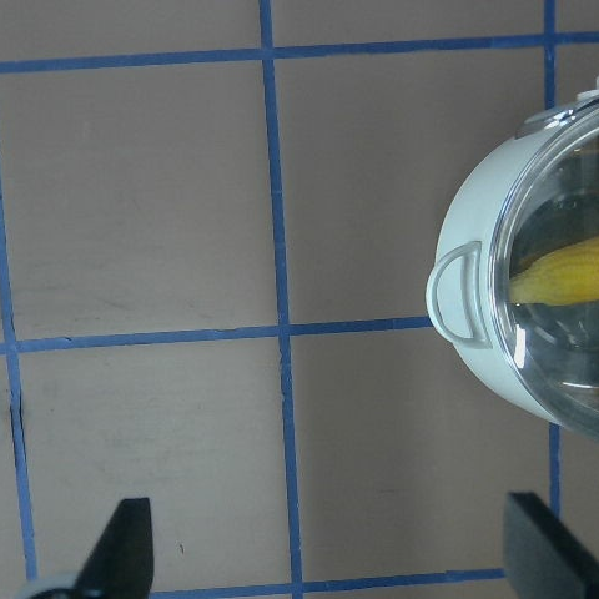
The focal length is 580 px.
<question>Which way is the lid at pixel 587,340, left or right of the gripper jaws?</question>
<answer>right</answer>
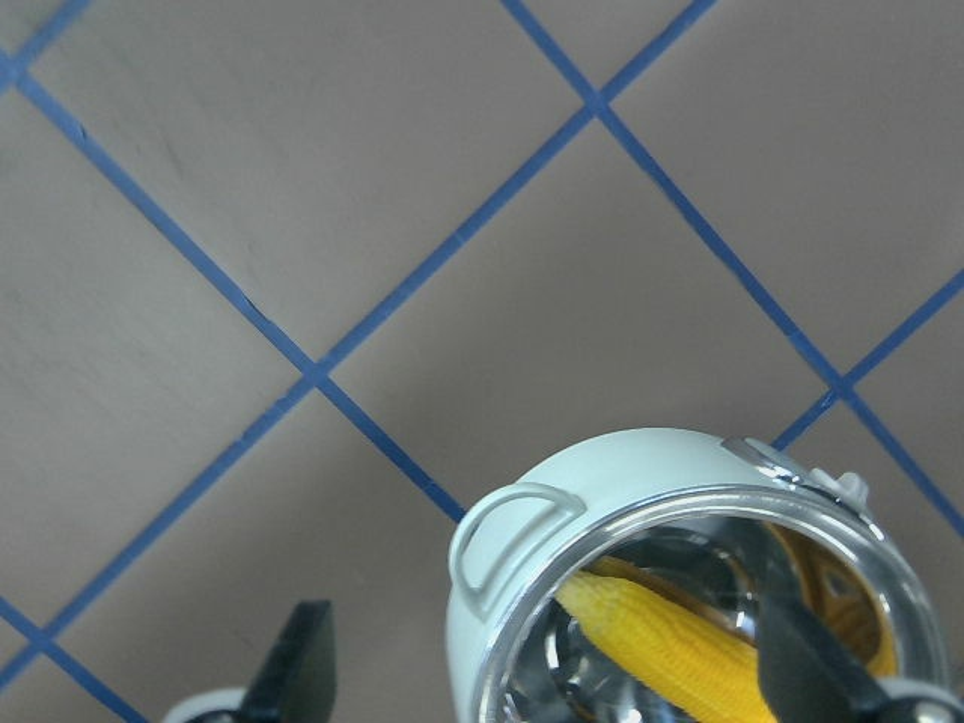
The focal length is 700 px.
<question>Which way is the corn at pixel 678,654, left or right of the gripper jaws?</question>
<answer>right</answer>
